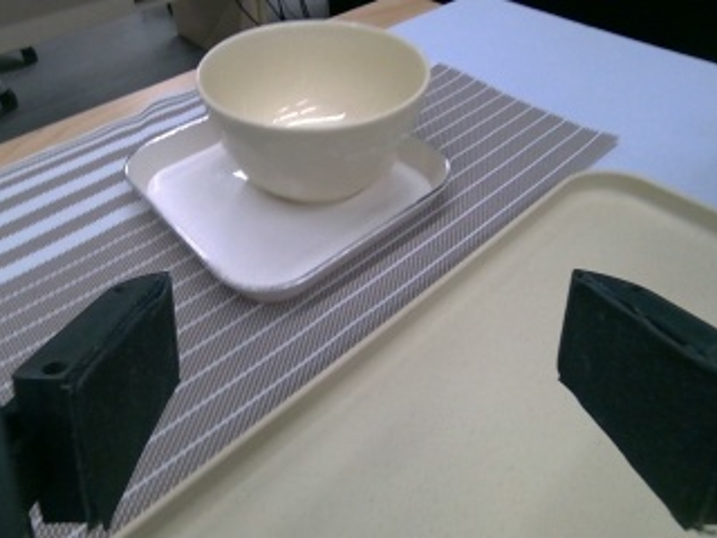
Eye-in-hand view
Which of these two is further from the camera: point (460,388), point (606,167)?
Point (606,167).
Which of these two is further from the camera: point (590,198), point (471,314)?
Point (590,198).
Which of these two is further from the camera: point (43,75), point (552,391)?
Point (43,75).
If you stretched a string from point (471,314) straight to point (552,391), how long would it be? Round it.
Approximately 2in.
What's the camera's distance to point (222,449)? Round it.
Approximately 7in.
